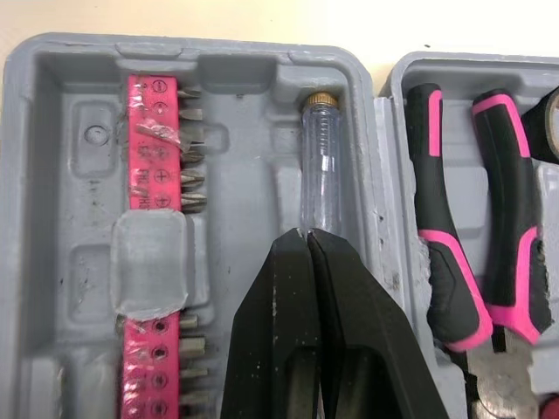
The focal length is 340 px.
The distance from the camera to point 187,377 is 101mm.
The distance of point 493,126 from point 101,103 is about 147mm.
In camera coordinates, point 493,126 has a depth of 134mm.
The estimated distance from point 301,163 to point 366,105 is 30mm.
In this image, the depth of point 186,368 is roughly 101mm.
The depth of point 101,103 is 117mm.
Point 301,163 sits 120mm from the camera.
